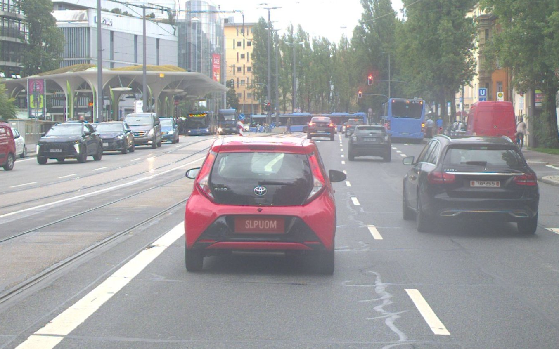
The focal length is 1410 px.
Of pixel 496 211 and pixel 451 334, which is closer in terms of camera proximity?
pixel 451 334

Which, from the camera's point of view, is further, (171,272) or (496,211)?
(496,211)

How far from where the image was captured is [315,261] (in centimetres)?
1477

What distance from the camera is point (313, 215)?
14390mm

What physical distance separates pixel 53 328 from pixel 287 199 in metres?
4.01

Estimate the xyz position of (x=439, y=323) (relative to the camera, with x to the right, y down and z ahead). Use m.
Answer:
(1.29, 1.19, 11.43)

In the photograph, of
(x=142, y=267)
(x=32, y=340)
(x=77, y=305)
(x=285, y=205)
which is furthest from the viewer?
(x=142, y=267)

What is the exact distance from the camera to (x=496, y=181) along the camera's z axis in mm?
19763

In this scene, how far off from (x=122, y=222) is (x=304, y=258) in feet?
28.9

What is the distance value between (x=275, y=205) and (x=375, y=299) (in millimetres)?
1660

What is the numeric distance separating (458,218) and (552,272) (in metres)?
4.20

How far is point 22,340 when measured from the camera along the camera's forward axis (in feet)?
33.1

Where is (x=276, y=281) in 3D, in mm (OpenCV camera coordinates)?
(-30, 1094, 14543)

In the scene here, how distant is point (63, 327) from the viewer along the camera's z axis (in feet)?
35.6

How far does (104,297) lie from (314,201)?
264 cm

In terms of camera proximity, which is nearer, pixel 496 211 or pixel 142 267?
pixel 142 267

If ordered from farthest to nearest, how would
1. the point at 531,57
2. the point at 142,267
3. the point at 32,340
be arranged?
1. the point at 531,57
2. the point at 142,267
3. the point at 32,340

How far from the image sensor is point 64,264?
52.1 feet

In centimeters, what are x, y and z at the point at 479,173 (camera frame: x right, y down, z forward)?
(287, -2, 2022)

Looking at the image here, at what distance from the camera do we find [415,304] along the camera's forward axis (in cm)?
1266

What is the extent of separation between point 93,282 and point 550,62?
50974 mm

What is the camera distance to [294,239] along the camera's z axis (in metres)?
14.3

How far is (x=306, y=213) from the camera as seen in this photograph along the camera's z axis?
47.1 ft
